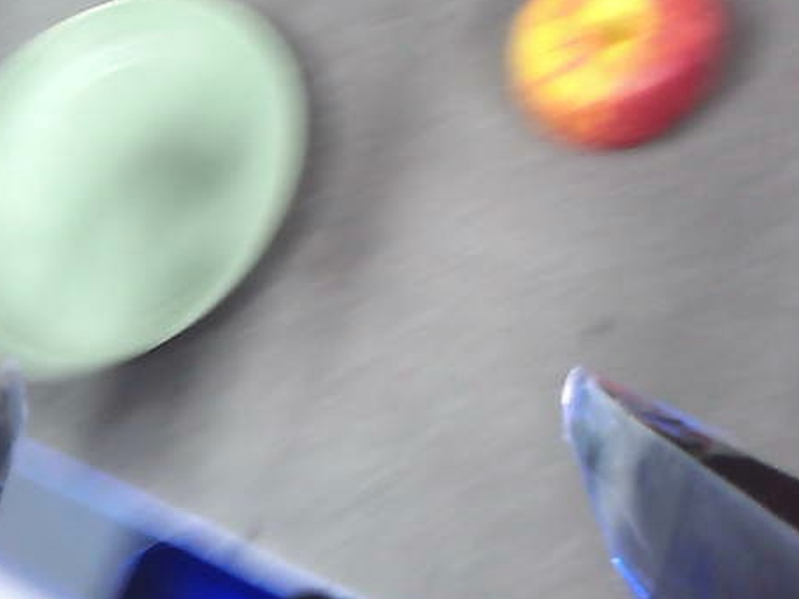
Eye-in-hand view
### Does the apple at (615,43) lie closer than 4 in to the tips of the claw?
No

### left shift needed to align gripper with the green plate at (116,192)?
Yes

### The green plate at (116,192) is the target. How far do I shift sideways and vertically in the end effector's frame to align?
It's 3.8 in to the left and 2.2 in down in the gripper's frame.

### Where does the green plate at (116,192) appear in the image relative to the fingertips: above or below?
In the image, the green plate at (116,192) is above the fingertips.

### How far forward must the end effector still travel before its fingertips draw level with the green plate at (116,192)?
I'd say 11.0 in.

